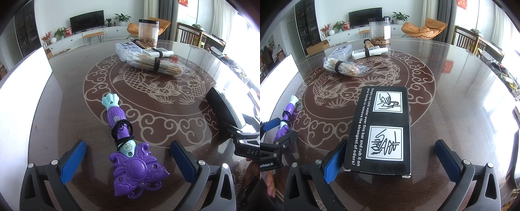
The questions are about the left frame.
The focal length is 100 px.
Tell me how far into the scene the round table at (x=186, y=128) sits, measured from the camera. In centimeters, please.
12.5 cm
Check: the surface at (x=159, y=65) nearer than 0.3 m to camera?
yes
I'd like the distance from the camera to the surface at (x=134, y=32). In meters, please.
1.431 m
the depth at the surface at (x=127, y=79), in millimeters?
188 mm
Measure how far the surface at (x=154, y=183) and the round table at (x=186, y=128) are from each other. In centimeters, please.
9.1 cm
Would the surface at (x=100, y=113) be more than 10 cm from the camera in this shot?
yes
